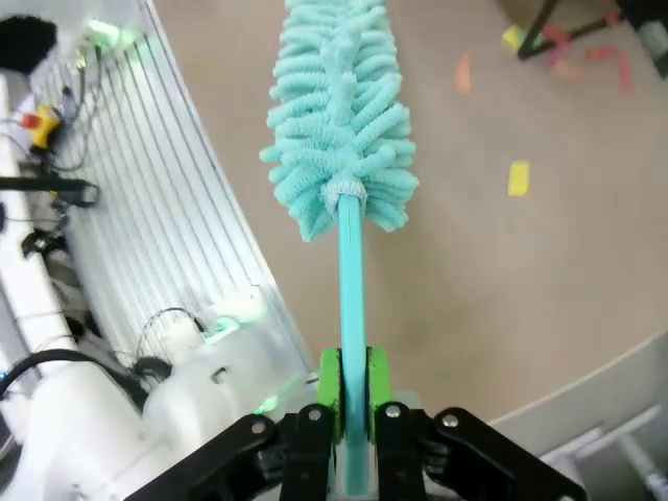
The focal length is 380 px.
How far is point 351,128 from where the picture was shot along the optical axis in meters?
0.155

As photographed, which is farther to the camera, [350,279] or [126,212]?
[126,212]

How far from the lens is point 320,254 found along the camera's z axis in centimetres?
46.4

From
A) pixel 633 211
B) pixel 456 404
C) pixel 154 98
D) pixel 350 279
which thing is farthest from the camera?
pixel 154 98

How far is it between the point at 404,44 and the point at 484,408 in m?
0.450

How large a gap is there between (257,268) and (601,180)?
20.34 inches

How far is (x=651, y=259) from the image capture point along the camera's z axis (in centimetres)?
32.4

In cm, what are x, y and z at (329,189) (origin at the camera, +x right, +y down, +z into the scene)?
(0.3, -2.9, 15.3)

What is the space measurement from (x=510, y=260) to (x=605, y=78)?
25.0cm

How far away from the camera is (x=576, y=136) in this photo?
0.340 metres

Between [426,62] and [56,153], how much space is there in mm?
791

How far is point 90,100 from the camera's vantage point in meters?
0.669

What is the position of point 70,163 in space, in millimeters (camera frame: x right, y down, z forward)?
(-567, -220, 707)

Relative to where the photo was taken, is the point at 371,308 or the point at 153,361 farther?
the point at 153,361

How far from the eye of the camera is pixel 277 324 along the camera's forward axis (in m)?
0.630

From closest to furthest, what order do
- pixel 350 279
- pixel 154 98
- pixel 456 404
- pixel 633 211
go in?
1. pixel 350 279
2. pixel 633 211
3. pixel 456 404
4. pixel 154 98

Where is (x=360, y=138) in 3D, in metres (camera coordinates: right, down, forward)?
(0.016, -0.051, 0.151)

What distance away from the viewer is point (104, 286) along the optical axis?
71.3 centimetres

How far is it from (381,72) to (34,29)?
983mm

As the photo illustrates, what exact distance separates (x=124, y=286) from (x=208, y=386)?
1.207ft

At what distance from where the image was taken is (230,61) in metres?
0.466

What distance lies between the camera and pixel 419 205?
41.5 centimetres
